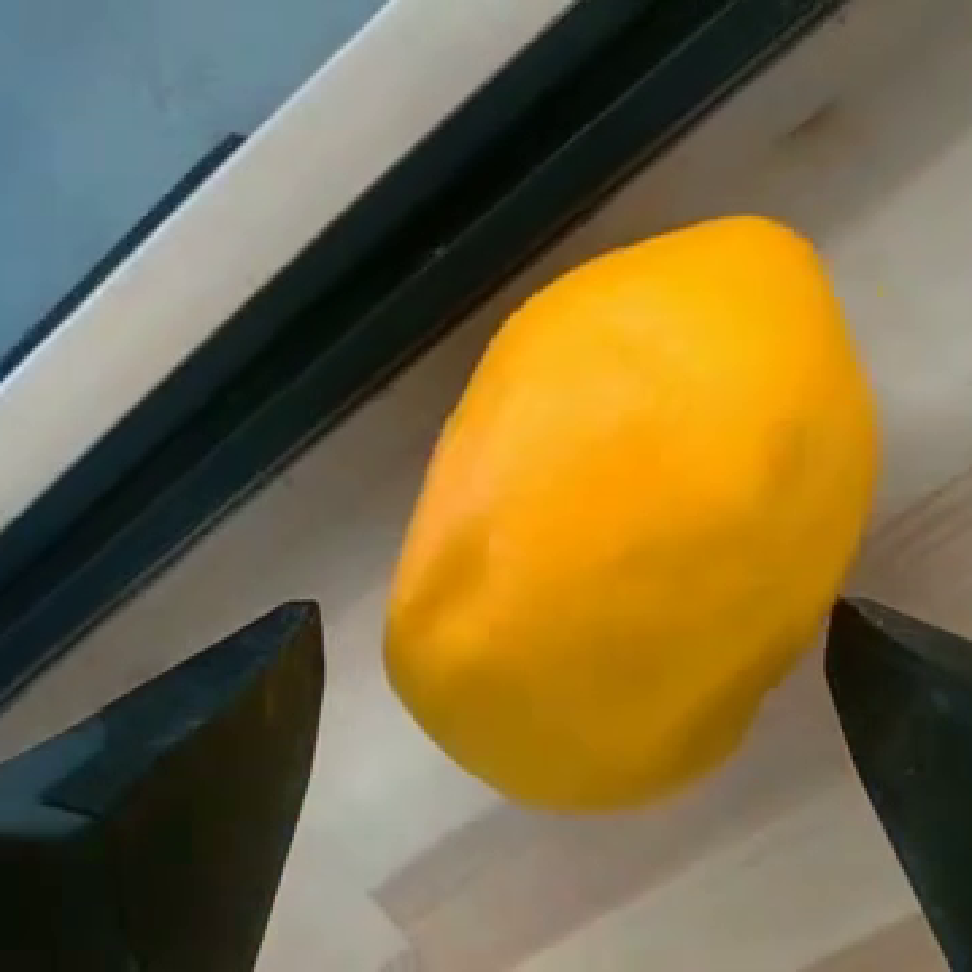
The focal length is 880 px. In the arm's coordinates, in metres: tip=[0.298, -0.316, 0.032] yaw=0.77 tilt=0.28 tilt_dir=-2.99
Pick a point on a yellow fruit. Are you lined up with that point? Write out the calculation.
Yellow fruit: pixel (635, 538)
Going straight down, the gripper lands at: (596, 640)
Offset right in the picture: about 0.005 m
Offset up in the picture: about 0.015 m
Picture right, in the arm's axes = (cos(yaw), sin(yaw)) = (cos(0.77), sin(0.77)) = (0.718, 0.696)
Picture up, in the arm's axes = (-sin(yaw), cos(yaw)) = (-0.696, 0.718)
Move = offset right * picture right + offset up * picture up = 0.005 * (0.718, 0.696) + 0.015 * (-0.696, 0.718) = (-0.007, 0.014) m
Goal = tip + move = (0.298, -0.316) + (-0.007, 0.014) = (0.291, -0.302) m
Length of the move = sqrt((-0.007)^2 + 0.014^2) = 0.016 m
Lined up (within 0.02 m)? 0.016 < 0.02, so yes
